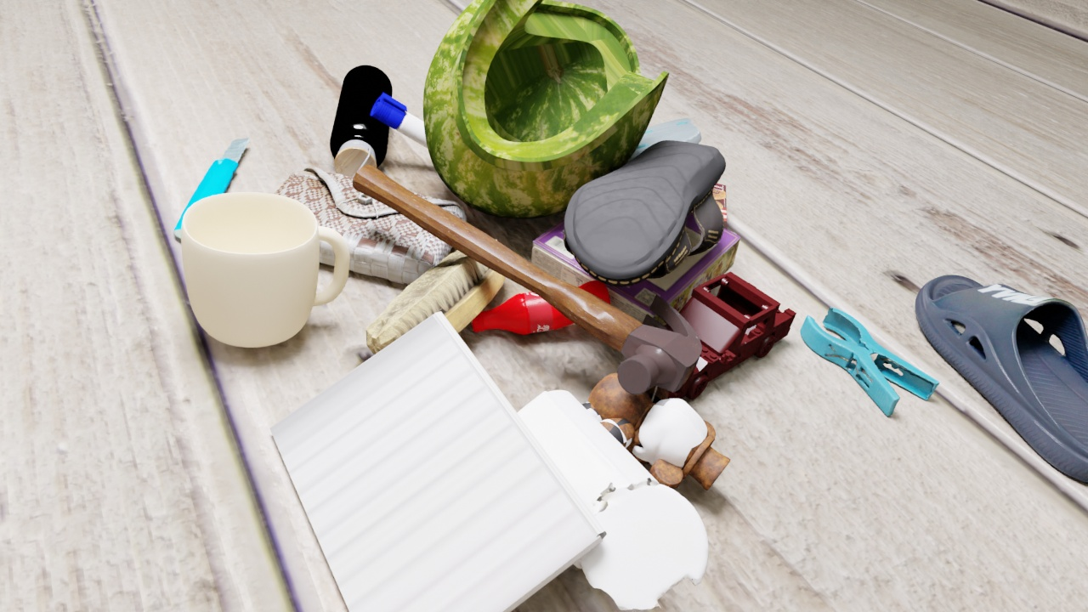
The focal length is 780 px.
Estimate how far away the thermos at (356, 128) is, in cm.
87.6
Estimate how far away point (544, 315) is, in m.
0.65
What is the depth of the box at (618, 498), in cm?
48.4
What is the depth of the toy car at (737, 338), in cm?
67.7
